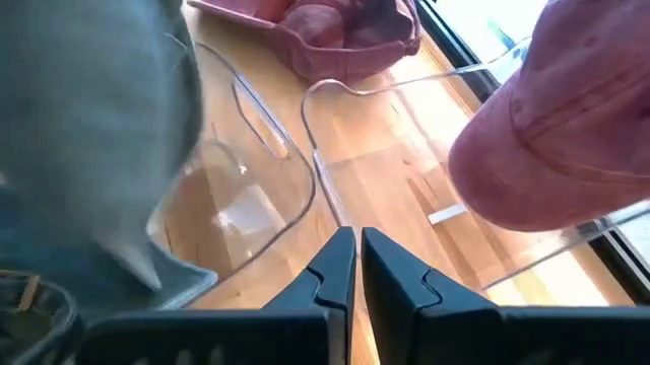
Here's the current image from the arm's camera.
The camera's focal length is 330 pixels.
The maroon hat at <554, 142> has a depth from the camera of 24.1 centimetres.
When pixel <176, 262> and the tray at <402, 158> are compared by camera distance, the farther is the tray at <402, 158>.
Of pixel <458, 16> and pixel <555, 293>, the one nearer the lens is pixel <555, 293>.
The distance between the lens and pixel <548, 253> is 30.6 centimetres.
